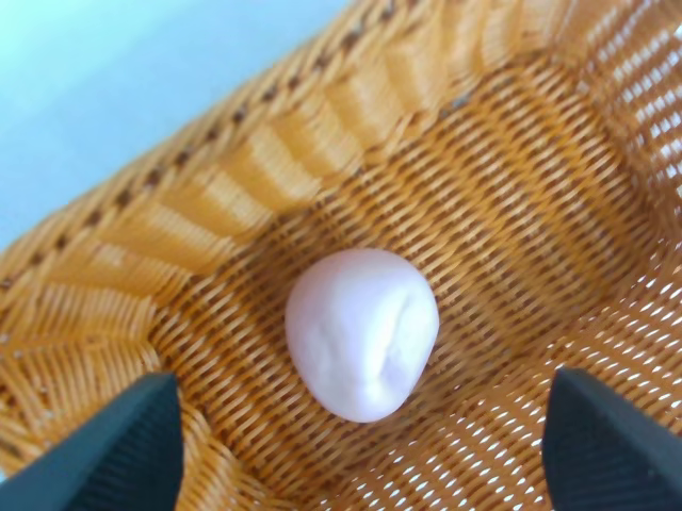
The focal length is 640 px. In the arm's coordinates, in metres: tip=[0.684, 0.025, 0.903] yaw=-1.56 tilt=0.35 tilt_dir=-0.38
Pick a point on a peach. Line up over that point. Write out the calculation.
Peach: at (362, 333)
Spot straight below the gripper: (311, 313)
Gap right in the image ≈ 0.018 m
Gap up in the image ≈ -0.006 m
Image right, in the arm's axes = (cos(yaw), sin(yaw)) = (cos(-1.56), sin(-1.56)) = (0.011, -1.000)
Image up, in the arm's axes = (-sin(yaw), cos(yaw)) = (1.000, 0.011)
Move = gap right * image right + gap up * image up = 0.018 * (0.011, -1.000) + (-0.006) * (1.000, 0.011) = (-0.006, -0.018) m
Target = tip + move = (0.684, 0.025) + (-0.006, -0.018) = (0.678, 0.007) m
Distance to move = sqrt((-0.006)^2 + (-0.018)^2) = 0.019 m
Lined up before the move (within 0.02 m)? 0.019 < 0.02, so yes
